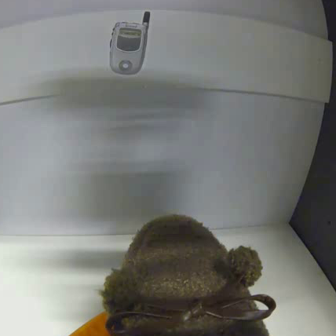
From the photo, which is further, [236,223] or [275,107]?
[236,223]

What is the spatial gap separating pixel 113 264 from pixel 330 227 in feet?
0.690

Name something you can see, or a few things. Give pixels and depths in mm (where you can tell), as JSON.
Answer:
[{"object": "small flip phone", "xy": [127, 47], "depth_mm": 169}, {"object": "white shelf", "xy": [3, 76], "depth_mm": 161}, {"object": "brown fuzzy shoe", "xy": [179, 276]}, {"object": "white cabinet floor", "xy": [19, 300], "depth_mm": 164}]

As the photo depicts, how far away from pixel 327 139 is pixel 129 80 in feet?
0.604

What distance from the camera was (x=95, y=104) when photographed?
0.616 ft

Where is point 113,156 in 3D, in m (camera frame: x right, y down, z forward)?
(-0.045, -0.012, 0.212)

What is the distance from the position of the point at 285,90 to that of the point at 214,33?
0.263 feet

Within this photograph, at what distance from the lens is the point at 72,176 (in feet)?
0.710

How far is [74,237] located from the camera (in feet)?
0.813

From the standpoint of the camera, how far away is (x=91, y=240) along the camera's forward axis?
0.807ft

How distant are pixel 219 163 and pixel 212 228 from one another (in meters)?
0.090

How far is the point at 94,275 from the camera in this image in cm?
20.3

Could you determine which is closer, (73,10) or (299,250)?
(73,10)

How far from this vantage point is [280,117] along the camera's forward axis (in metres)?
0.211

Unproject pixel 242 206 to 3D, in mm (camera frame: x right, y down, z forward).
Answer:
(79, 44, 259)

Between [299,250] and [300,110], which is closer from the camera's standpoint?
[300,110]

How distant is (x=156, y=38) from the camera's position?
0.550 feet

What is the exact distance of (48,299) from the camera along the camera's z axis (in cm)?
17.0
